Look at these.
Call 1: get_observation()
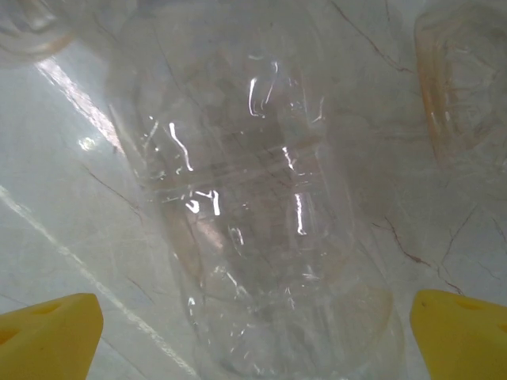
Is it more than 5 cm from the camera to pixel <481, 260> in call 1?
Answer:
Yep
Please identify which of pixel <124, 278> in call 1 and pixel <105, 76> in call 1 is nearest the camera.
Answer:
Pixel <105, 76> in call 1
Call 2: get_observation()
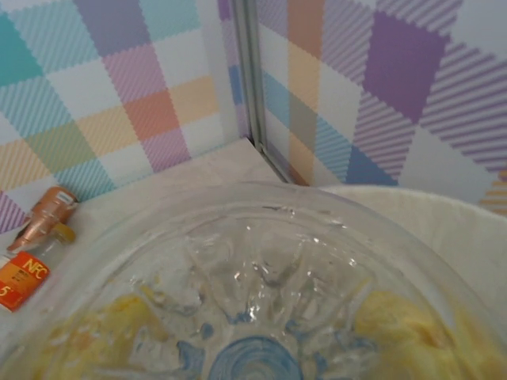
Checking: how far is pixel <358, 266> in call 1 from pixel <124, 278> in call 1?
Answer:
10.1 cm
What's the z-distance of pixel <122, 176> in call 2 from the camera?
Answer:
66.5 cm
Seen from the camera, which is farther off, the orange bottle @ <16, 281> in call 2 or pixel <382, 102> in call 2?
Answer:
The orange bottle @ <16, 281> in call 2
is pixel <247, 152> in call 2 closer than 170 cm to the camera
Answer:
Yep
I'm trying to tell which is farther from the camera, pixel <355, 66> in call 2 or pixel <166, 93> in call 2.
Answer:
Pixel <166, 93> in call 2
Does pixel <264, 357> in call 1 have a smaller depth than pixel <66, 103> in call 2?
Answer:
Yep
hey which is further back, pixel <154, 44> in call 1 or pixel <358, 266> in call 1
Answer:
Pixel <358, 266> in call 1
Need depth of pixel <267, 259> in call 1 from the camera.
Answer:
12.8 cm
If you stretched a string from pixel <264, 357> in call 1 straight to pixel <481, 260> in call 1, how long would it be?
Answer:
10.2 cm
